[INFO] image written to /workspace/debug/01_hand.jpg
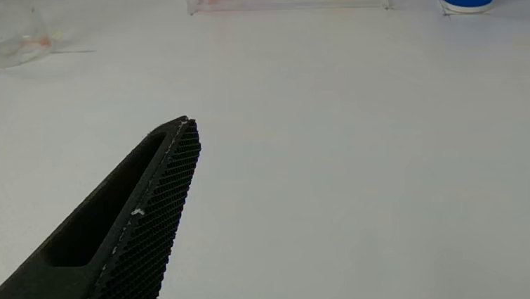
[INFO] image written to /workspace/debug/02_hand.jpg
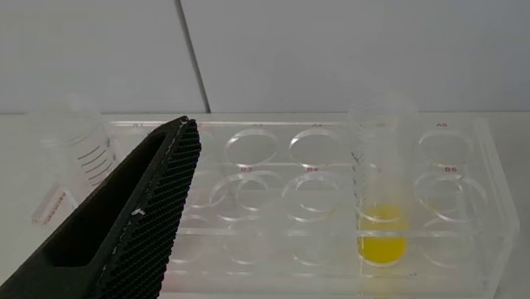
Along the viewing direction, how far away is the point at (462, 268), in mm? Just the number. 248
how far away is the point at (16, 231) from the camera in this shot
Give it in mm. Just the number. 340
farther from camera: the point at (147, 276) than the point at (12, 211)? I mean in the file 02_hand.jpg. Nope.
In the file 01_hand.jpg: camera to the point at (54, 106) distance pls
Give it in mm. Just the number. 424
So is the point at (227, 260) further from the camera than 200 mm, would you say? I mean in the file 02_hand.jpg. Yep.
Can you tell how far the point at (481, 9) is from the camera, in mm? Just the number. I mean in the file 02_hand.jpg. 305
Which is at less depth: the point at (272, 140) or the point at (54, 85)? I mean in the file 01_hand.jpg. point at (272, 140)
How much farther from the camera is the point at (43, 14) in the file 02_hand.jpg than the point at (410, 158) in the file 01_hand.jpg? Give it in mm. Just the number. 56
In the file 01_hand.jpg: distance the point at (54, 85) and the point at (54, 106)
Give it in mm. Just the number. 40
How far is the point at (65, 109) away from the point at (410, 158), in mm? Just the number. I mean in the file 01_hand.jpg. 292
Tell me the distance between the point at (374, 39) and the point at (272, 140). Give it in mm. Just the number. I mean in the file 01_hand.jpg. 187
